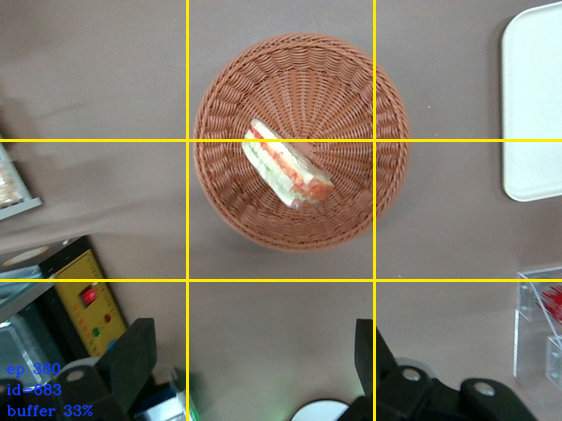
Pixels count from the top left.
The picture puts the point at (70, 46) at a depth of 478 mm.
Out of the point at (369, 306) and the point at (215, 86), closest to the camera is the point at (215, 86).
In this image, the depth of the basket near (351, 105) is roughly 481 mm.
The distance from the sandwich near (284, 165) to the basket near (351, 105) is 149 mm.
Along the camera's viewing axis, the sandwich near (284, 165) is 416 mm out.
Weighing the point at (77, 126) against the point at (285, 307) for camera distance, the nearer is the point at (77, 126).
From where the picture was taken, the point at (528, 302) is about 580 mm away.
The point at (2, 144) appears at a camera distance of 521 mm.
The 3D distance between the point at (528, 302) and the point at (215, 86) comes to 615 mm.
